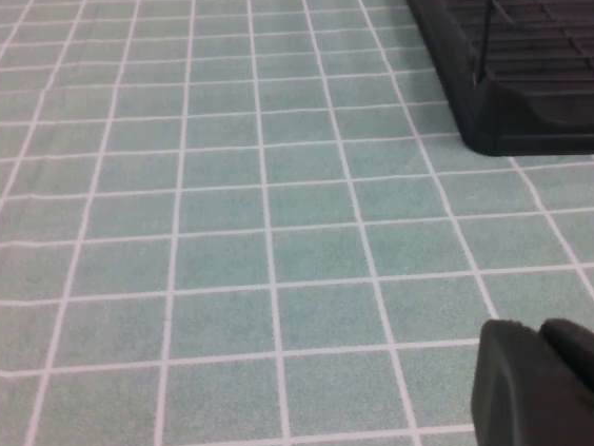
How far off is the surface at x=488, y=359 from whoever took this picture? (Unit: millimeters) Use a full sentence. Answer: In camera coordinates, the surface at x=488, y=359 has a depth of 109 millimeters.
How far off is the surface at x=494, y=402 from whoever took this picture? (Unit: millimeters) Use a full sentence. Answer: In camera coordinates, the surface at x=494, y=402 has a depth of 103 millimeters.
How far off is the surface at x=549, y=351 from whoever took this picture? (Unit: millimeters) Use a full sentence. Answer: In camera coordinates, the surface at x=549, y=351 has a depth of 92 millimeters.
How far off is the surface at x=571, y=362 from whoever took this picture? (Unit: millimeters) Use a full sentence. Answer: In camera coordinates, the surface at x=571, y=362 has a depth of 91 millimeters.
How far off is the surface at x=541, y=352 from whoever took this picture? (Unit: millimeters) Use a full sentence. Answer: In camera coordinates, the surface at x=541, y=352 has a depth of 91 millimeters.
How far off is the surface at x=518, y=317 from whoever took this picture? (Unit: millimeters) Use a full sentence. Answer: In camera coordinates, the surface at x=518, y=317 has a depth of 285 millimeters.
